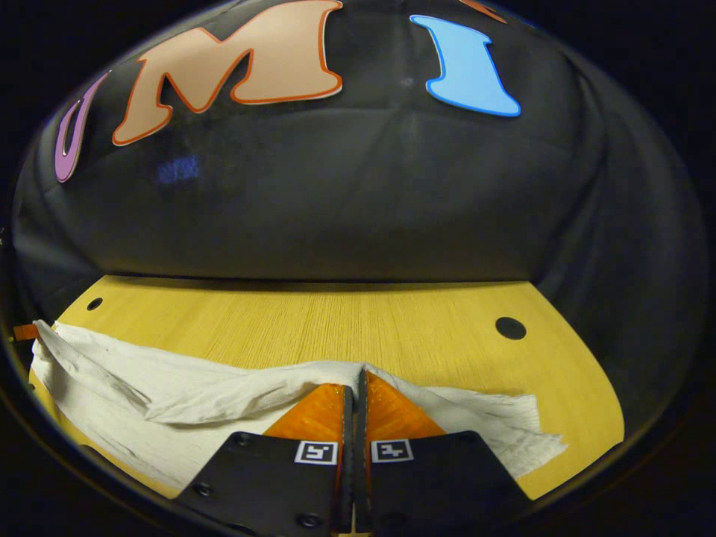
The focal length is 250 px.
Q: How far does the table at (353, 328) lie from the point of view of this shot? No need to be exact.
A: 33cm
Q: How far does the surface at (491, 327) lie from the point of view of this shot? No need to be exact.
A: 32cm
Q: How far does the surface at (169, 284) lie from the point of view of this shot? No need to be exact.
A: 42cm
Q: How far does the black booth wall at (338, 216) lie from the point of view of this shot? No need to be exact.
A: 33cm
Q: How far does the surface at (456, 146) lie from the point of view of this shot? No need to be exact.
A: 28cm
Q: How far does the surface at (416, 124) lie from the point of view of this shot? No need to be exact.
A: 26cm
